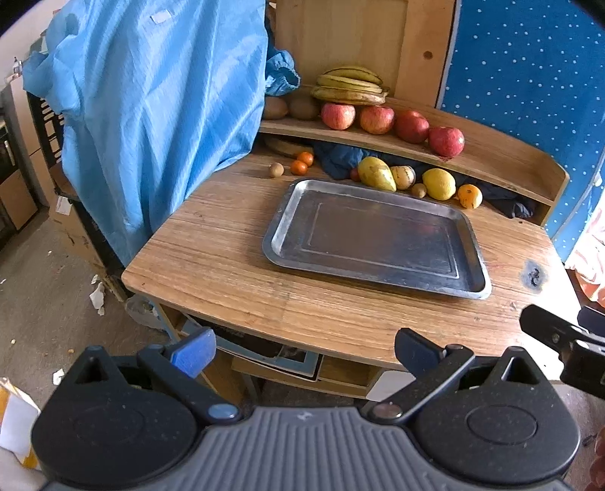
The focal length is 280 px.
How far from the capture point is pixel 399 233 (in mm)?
382

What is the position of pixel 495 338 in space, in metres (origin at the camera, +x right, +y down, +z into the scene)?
(0.223, 0.091, 0.263)

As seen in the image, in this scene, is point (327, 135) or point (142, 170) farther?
point (327, 135)

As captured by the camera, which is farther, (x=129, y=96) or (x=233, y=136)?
(x=233, y=136)

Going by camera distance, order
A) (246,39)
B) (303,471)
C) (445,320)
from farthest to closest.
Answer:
(246,39) → (445,320) → (303,471)

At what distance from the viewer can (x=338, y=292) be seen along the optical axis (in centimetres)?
30.6

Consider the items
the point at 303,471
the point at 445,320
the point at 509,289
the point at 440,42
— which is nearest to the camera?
the point at 303,471

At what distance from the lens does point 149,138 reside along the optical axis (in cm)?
37.3

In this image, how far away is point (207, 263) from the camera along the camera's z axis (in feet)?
1.065

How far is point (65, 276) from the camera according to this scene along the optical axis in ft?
4.235

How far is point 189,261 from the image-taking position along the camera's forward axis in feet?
1.066

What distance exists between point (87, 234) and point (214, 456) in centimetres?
101.7

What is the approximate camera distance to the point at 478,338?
265 millimetres

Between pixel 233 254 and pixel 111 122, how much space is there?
0.322 m

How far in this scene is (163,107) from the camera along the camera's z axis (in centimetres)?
36.5

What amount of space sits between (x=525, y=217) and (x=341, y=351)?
0.477 meters

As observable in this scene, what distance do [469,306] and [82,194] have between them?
70.1 cm

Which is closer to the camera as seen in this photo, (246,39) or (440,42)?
(440,42)

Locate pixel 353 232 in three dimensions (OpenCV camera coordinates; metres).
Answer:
(0.066, -0.040, 0.378)

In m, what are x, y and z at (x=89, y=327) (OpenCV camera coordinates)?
(-1.128, 0.347, 1.105)

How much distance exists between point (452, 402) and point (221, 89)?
55.9 centimetres

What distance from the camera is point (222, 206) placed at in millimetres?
408

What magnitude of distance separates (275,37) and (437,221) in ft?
1.710
